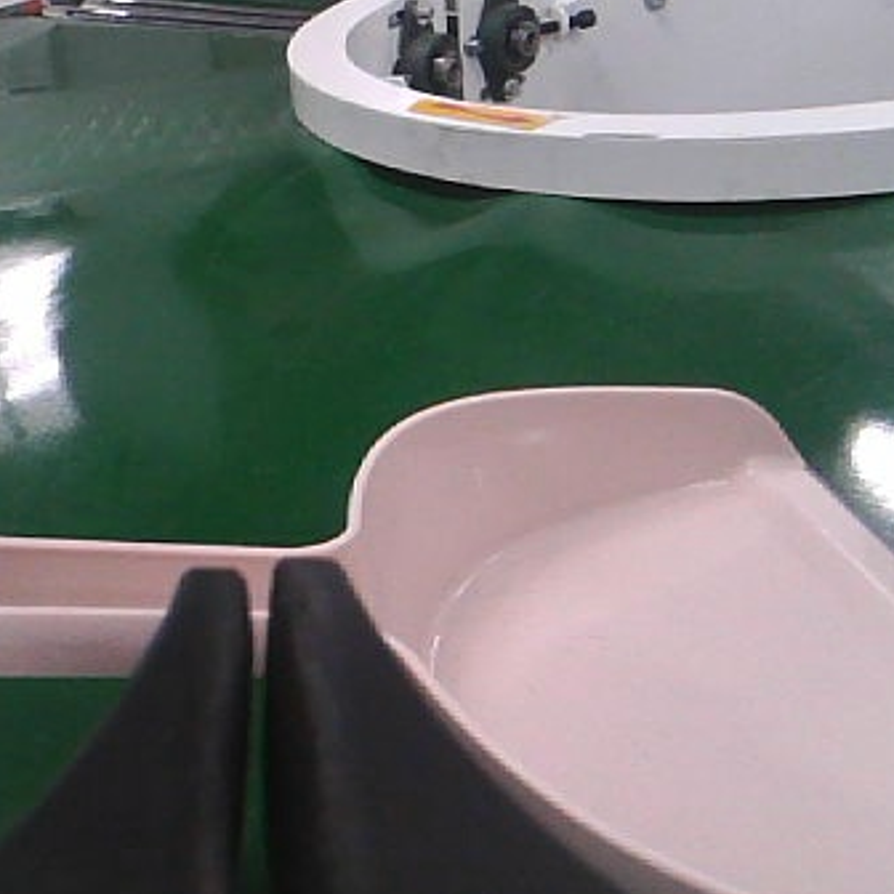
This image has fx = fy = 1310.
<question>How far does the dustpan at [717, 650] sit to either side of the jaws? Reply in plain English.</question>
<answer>From here, 12.4 cm to the right.</answer>
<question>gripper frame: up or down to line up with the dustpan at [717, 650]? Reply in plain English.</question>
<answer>It's down in the gripper's frame.</answer>
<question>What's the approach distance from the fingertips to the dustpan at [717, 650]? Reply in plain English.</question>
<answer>18.9 cm forward.</answer>
